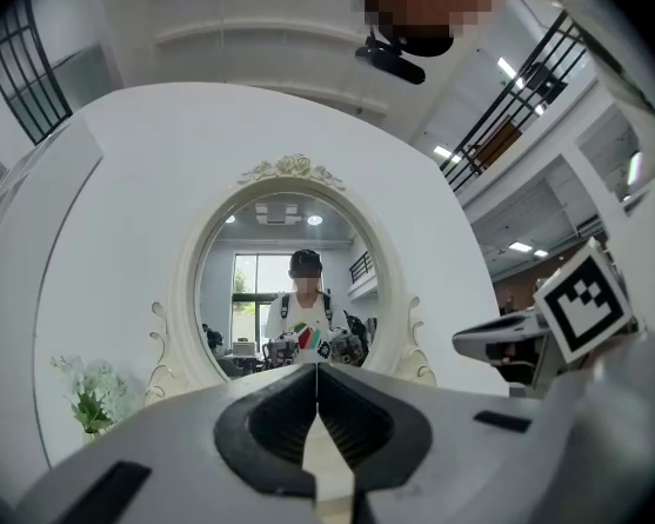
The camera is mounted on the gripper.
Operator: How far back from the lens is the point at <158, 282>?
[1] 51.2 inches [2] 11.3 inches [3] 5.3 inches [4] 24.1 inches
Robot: [2] 11.3 inches
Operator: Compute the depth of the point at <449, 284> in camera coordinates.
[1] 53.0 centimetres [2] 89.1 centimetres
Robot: [1] 53.0 centimetres
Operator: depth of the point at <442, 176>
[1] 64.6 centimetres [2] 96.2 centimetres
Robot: [2] 96.2 centimetres
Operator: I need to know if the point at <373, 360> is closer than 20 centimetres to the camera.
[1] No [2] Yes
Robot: [1] No
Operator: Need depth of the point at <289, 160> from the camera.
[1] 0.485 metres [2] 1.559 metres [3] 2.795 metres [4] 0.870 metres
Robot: [1] 0.485 metres
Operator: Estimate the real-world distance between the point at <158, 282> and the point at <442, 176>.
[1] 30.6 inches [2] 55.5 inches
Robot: [2] 55.5 inches
